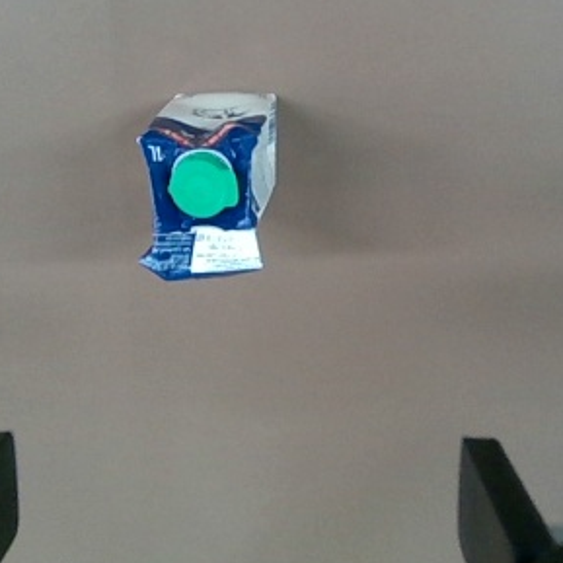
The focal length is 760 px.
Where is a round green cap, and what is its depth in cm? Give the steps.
Position in the image: (207, 186)
Opposite edges: (187, 153), (217, 214)
Apparent span = √((217 - 187)² + (214 - 153)²) = 68 px
Physical span ≈ 3.4 cm
Distance = focal length · physical span / apparent span = 760 · 3.4 / 68 = 38.0 cm
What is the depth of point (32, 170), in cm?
56.9
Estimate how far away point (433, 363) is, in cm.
60.6
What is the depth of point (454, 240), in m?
0.583
